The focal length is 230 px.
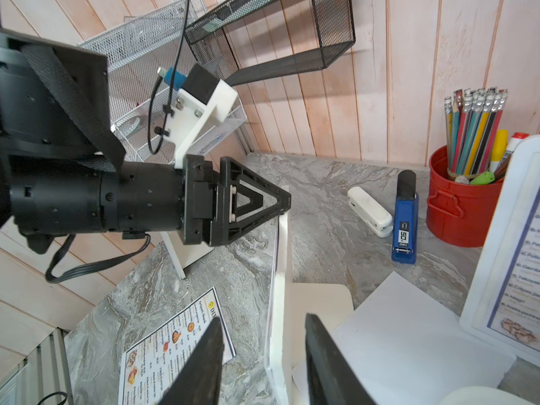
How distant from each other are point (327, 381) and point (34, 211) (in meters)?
0.187

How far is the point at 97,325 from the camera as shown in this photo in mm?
520

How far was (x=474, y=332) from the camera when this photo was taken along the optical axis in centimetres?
27.7

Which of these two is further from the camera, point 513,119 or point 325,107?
point 325,107

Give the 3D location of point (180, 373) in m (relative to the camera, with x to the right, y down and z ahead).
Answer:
(-0.026, 0.046, 0.066)

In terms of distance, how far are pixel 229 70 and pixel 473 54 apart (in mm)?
511

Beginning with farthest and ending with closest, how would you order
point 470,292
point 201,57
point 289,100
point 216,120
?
1. point 289,100
2. point 201,57
3. point 470,292
4. point 216,120

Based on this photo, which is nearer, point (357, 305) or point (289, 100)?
point (357, 305)

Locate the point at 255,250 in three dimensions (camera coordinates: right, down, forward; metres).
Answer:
(-0.032, 0.098, 0.499)

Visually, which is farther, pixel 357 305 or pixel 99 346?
pixel 99 346

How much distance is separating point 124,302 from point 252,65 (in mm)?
632

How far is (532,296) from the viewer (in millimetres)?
224

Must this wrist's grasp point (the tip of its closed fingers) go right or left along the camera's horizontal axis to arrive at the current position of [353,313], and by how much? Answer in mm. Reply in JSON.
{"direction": "right", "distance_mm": 125}

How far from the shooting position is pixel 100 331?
1.659 feet

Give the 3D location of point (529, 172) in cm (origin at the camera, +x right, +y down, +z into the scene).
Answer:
(21.2, -2.3, 18.8)

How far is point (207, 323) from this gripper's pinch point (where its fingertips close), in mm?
379

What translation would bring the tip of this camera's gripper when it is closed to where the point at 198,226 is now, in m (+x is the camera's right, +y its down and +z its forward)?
(-0.052, -0.033, 0.072)

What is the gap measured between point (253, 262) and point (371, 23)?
1.591ft

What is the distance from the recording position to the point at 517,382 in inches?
9.56

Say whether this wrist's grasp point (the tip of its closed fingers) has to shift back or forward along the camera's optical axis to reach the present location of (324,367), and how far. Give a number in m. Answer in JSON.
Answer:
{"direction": "back", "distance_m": 0.028}

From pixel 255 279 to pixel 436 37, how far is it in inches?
19.88

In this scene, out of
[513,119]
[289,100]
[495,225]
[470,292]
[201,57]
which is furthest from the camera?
[289,100]

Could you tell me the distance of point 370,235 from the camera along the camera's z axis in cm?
42.1

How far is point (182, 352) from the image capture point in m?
0.400

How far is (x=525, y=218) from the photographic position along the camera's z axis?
0.202 metres

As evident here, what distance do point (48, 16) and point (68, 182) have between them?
563 millimetres

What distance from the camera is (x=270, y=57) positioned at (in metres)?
0.583
